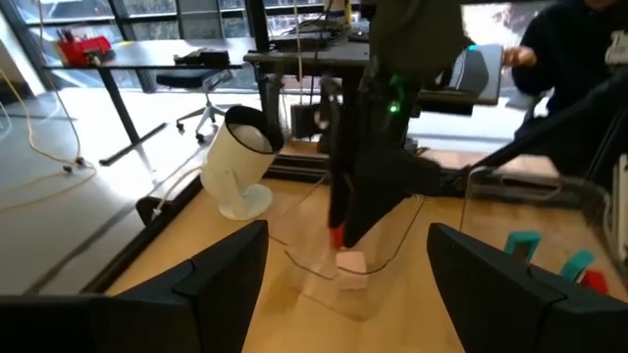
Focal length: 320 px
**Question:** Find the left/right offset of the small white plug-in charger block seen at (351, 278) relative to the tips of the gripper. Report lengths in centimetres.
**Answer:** right 3.9 centimetres

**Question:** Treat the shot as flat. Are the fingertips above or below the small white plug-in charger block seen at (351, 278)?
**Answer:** above

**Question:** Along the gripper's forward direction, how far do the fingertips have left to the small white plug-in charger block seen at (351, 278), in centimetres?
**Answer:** 28.7 centimetres

